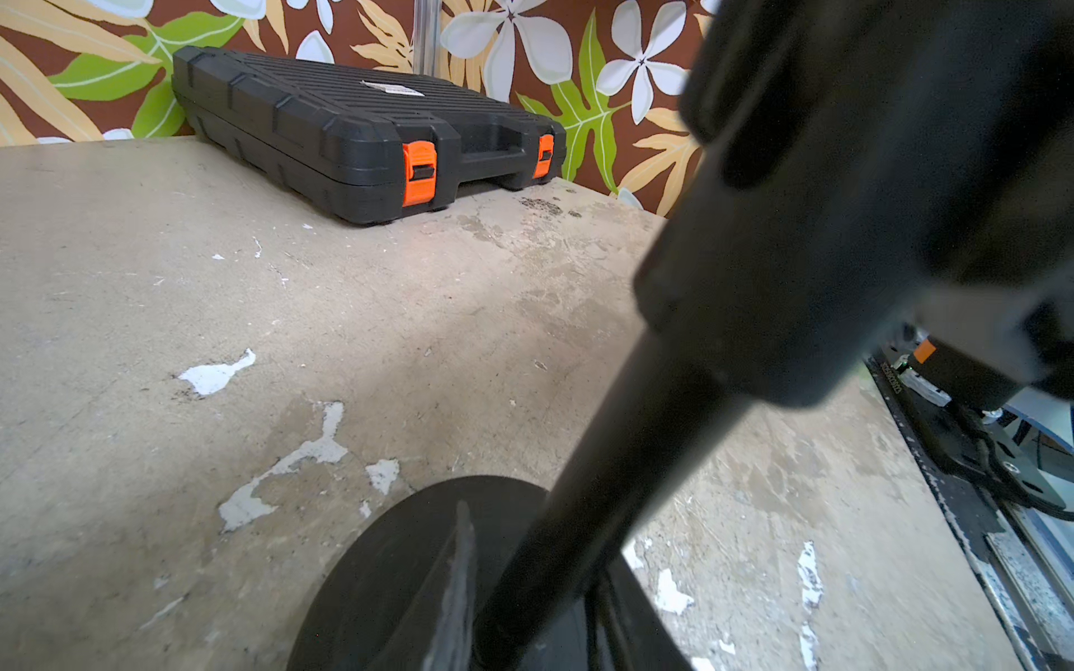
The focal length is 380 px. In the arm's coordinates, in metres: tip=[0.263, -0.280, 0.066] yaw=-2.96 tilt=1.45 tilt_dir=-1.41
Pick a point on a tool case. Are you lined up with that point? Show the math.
Tool case: at (375, 141)
Going straight down, the gripper lands at: (499, 641)
Offset right in the image ≈ -0.130 m
Offset up in the image ≈ 0.268 m
Image right, in the arm's axes = (cos(yaw), sin(yaw)) = (cos(-2.96), sin(-2.96)) = (-0.984, -0.181)
Image up, in the arm's axes = (-sin(yaw), cos(yaw)) = (0.181, -0.984)
Move = offset right × image right + offset up × image up = -0.130 × (-0.984, -0.181) + 0.268 × (0.181, -0.984) = (0.176, -0.240) m
Target = tip + move = (0.263, -0.280) + (0.176, -0.240) = (0.439, -0.520) m
Distance to move = √(0.176² + (-0.240)²) = 0.298 m
Lined up (within 0.02 m)? 0.298 ≥ 0.02, so no
